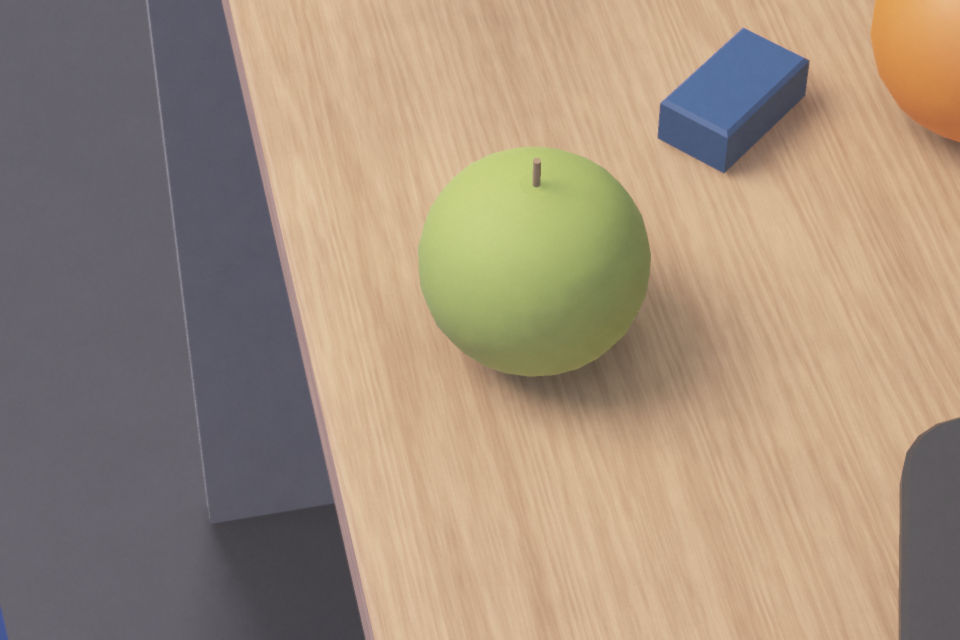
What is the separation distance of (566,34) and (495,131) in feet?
0.190

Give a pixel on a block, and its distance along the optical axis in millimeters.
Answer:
(733, 99), 876 millimeters

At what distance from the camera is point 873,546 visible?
2.527 ft

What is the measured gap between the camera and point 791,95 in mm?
893

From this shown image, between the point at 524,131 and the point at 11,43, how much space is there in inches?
54.06

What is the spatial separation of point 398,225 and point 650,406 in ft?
0.377

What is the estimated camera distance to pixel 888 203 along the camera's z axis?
0.870 m

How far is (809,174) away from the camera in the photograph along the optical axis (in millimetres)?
879

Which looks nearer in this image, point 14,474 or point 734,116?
point 734,116

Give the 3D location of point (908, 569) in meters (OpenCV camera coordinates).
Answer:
(0.127, 0.074, 0.752)

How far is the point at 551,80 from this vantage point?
2.990 ft

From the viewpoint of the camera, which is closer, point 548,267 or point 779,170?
point 548,267

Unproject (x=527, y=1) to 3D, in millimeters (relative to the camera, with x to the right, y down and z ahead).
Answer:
(18, -118, 941)

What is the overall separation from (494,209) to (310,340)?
8.9cm

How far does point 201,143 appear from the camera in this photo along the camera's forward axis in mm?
1564

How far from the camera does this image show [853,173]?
0.880 metres

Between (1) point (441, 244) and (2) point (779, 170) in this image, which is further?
(2) point (779, 170)

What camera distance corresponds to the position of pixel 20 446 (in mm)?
1885
